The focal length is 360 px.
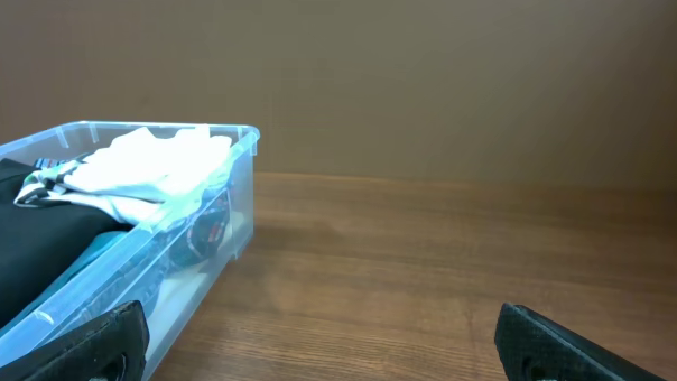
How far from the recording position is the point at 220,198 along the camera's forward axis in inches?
14.45

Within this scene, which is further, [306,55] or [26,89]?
[26,89]

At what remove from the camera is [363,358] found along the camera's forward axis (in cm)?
30.5

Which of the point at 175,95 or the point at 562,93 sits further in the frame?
the point at 175,95

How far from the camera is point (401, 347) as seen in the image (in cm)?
31.3

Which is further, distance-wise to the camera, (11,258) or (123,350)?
(11,258)

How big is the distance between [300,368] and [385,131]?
404 mm

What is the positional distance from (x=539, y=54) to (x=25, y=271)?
622mm

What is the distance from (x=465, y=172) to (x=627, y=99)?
0.801 ft

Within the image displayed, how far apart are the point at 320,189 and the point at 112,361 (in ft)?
1.687

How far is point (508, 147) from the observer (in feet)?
1.926

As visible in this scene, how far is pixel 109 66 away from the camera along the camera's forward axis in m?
0.609

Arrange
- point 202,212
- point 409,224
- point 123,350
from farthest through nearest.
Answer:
point 409,224
point 202,212
point 123,350

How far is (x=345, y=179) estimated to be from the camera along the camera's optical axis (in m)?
0.626

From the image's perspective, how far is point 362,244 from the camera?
0.452 meters

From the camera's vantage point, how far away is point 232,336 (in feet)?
1.064

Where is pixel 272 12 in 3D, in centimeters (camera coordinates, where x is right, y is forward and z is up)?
(-9.8, 53.5, 26.5)

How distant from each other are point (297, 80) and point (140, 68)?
27.3 cm

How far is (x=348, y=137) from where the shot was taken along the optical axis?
61.4 centimetres

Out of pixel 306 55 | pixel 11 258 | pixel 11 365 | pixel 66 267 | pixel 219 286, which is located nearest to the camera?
pixel 11 365

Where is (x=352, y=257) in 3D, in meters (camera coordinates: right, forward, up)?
(0.016, 0.431, -0.079)

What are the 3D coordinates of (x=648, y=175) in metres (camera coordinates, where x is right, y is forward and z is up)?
(0.488, 0.578, 0.024)

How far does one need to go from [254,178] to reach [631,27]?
591 mm
